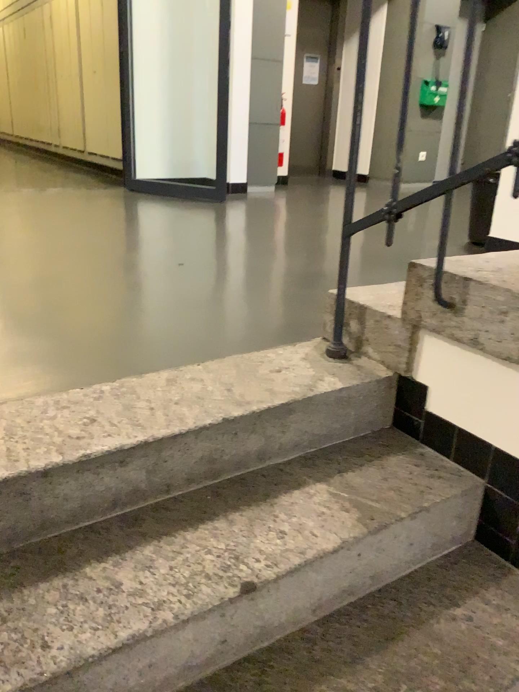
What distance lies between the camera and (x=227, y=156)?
4.79 meters

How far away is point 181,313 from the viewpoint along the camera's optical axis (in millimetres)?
1896

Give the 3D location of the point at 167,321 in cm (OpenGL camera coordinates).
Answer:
(-29, 5, -181)

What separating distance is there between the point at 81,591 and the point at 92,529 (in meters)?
0.17

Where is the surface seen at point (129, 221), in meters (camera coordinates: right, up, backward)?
(-0.77, 0.70, -3.45)

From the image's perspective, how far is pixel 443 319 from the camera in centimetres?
134

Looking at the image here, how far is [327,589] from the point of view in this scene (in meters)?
1.14

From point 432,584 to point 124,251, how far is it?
202 cm

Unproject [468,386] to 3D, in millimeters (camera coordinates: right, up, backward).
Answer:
(487, -112, -1336)

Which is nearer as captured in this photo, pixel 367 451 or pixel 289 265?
pixel 367 451

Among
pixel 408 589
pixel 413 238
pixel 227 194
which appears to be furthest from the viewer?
pixel 227 194

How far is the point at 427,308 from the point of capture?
4.56ft

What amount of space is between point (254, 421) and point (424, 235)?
89.8 inches

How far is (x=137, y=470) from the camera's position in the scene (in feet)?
3.84

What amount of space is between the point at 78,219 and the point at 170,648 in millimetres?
2957

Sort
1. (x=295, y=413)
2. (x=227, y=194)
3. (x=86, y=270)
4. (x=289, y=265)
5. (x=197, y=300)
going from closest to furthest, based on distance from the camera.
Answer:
(x=295, y=413)
(x=197, y=300)
(x=86, y=270)
(x=289, y=265)
(x=227, y=194)

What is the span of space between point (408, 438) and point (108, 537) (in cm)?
80

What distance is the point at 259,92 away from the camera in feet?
15.8

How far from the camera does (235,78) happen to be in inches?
177

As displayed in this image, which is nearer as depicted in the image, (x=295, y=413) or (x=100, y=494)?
(x=100, y=494)

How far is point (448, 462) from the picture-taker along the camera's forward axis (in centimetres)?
139

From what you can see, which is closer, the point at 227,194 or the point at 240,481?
the point at 240,481

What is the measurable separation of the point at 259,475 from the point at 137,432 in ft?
1.05
